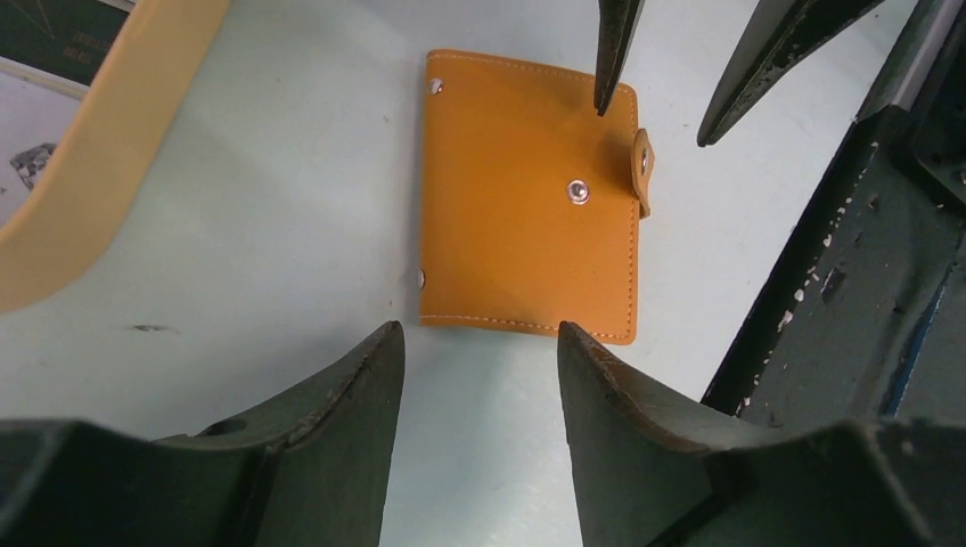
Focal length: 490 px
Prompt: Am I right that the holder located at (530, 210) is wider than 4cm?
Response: yes

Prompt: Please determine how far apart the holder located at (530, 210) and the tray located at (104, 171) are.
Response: 12.6cm

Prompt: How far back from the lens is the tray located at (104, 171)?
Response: 13.1cm

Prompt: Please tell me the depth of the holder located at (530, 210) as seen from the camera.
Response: 17.4cm

